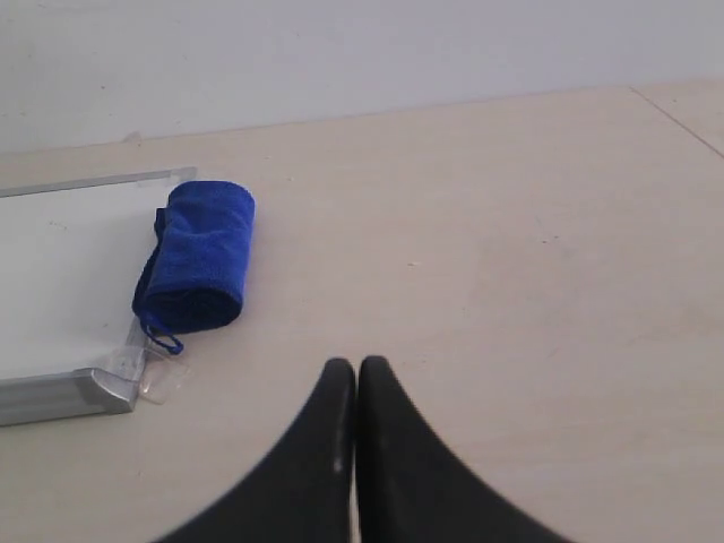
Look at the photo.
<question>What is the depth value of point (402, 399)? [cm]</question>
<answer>9.7 centimeters.</answer>
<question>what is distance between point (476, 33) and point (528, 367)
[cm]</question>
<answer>42.4 centimeters.</answer>
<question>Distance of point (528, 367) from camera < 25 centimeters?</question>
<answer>No.</answer>
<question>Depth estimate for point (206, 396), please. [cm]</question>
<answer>33.8 centimeters.</answer>
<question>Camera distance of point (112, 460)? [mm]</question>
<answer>308 millimeters.</answer>
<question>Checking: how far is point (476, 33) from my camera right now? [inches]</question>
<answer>24.5 inches.</answer>
